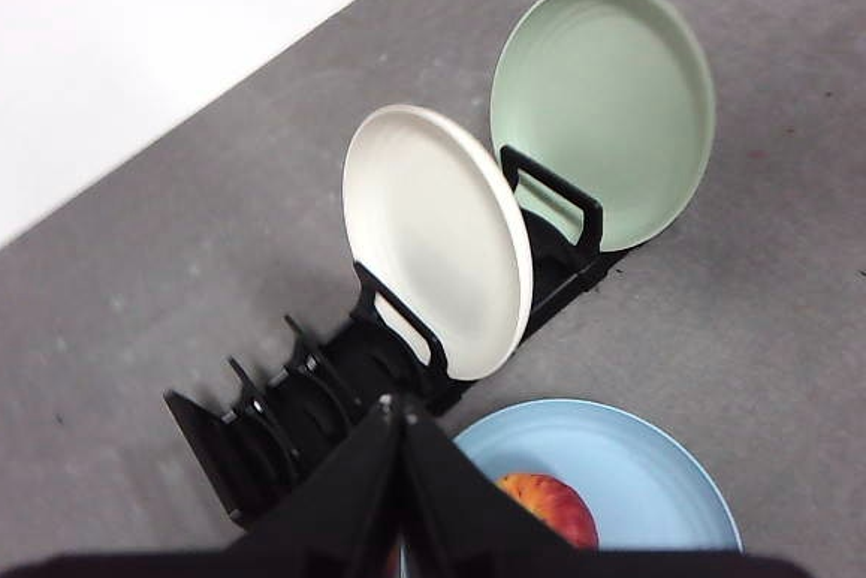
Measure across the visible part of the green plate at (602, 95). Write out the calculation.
Actual size ~ 18.4 cm
Edges: (520, 19), (698, 184)
Size in pixels = sqrt((698 - 520)**2 + (184 - 19)**2) = 243 px
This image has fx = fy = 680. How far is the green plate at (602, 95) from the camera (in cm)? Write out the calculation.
Depth = focal length * actual size / size in pixels = 680 * 18.4 / 243 = 51.5 cm
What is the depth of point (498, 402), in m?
0.508
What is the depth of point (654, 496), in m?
0.433
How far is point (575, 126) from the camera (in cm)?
53.9
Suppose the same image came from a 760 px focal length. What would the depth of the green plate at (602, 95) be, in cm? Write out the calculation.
Depth = focal length * actual size / size in pixels = 760 * 18.4 / 243 = 57.5 cm
